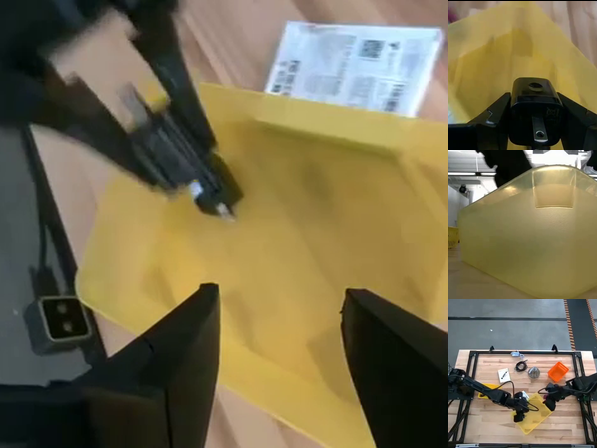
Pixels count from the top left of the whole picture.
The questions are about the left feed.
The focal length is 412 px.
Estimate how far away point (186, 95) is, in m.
0.20
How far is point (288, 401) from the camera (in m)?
0.28
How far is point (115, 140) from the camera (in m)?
0.21
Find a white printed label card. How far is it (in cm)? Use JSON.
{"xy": [357, 70], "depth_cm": 29.7}
